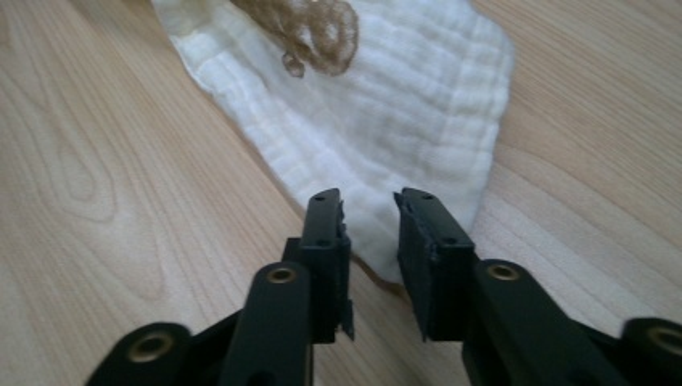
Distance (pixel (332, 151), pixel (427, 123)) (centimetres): 3.3
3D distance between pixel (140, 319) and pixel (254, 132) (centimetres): 7.3
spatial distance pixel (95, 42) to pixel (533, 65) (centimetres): 19.4
